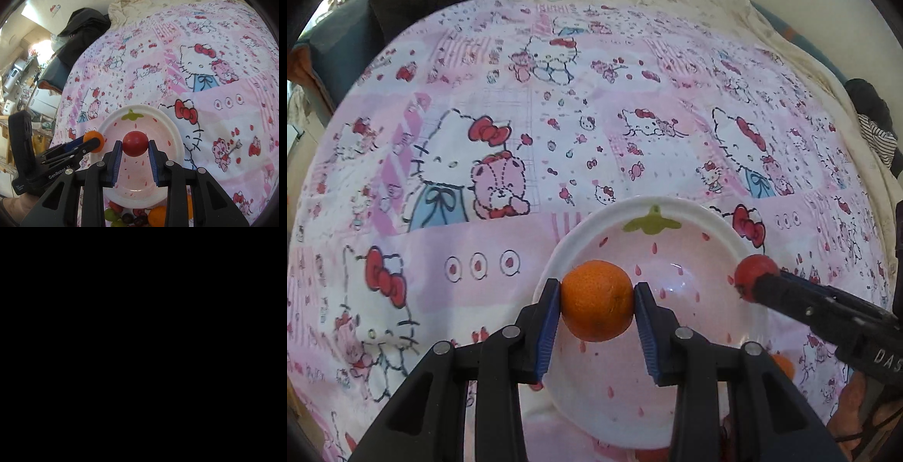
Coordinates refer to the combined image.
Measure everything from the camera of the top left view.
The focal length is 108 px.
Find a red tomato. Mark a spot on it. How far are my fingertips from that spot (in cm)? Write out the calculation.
Where the fingertips would meet: pixel (136, 145), depth ≈ 12.9 cm
Red tomato: pixel (135, 143), depth ≈ 11.5 cm
Forward = object depth - fingertip depth = 11.5 - 12.9 = -1.4 cm
Right of the fingertips ≈ -0.1 cm
Down from the fingertips ≈ -0.6 cm
Distance = √(forward² + right² + down²) = √((-1.4)² + (-0.1)² + (-0.6)²) = 1.5 cm
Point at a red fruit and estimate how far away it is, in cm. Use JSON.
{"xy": [116, 207], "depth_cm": 14.6}
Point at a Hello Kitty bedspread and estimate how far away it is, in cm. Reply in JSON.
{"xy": [218, 70], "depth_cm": 14.1}
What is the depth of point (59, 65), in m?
0.422
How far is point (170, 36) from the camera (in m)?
0.239
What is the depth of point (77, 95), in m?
0.354
